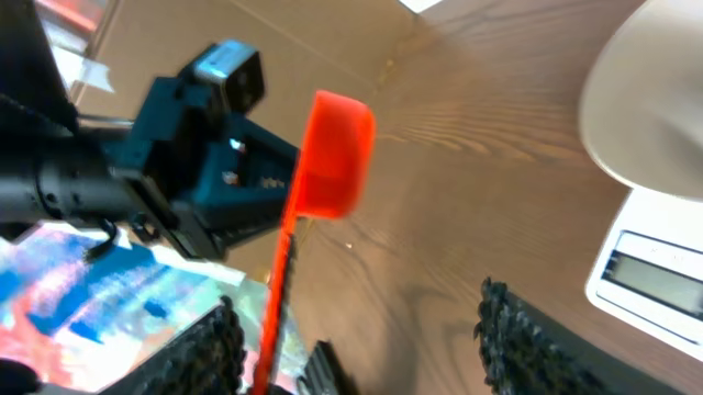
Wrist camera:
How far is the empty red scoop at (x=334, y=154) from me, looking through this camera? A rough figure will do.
151mm
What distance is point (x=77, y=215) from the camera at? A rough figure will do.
179mm
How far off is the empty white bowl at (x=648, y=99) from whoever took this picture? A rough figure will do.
250mm
